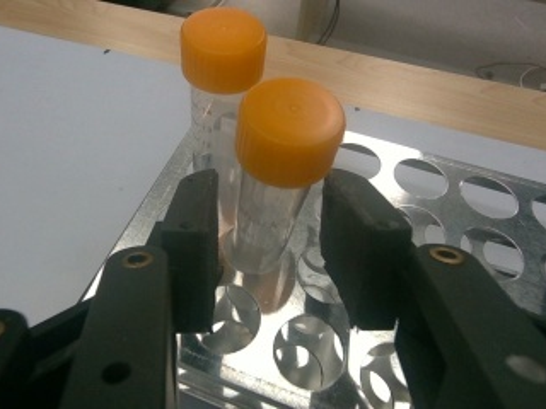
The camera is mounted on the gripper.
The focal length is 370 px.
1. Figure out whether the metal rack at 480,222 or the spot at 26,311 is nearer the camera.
the metal rack at 480,222
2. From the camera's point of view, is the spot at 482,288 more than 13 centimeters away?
no
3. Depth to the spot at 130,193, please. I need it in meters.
about 0.210 meters
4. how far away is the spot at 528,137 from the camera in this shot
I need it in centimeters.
about 29.8 centimeters
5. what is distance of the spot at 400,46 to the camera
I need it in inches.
about 62.5 inches
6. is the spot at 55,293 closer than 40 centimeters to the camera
yes
